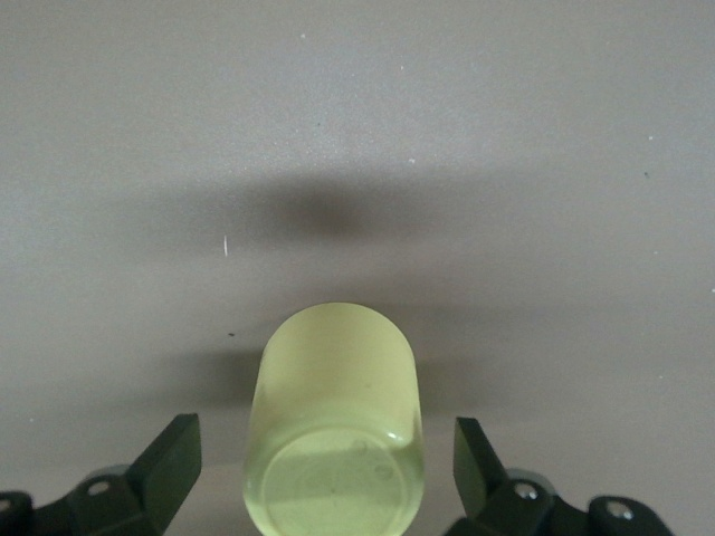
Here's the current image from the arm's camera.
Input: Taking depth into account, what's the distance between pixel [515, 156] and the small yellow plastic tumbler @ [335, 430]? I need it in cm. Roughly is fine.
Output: Approximately 14 cm.
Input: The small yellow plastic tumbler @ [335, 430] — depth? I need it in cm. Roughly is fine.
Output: Roughly 12 cm from the viewpoint.
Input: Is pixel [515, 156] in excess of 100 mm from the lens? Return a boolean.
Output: true
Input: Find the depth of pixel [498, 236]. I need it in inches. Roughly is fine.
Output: I'd say 8 in.
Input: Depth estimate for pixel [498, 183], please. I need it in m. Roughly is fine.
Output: 0.20 m from the camera.
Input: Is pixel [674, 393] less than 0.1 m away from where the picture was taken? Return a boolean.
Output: false
